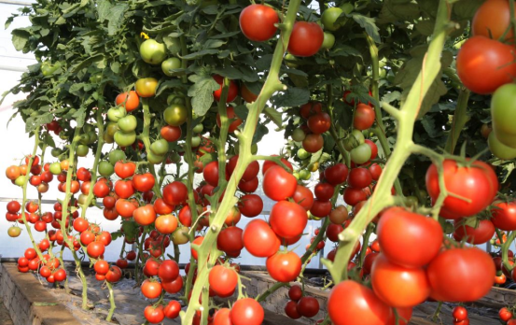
Before I do anything, I need to know how wide the large red tomato at 462,187 is. In meters, please. Just the number.

0.08

